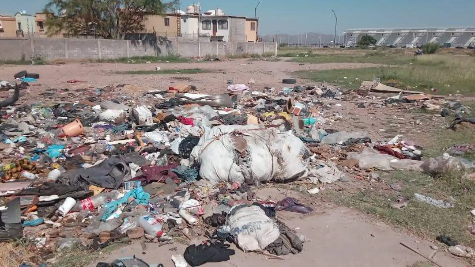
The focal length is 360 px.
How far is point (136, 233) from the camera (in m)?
3.376
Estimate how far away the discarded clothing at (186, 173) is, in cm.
467.2
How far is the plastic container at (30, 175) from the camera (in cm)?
472.3
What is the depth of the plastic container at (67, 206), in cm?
383.6
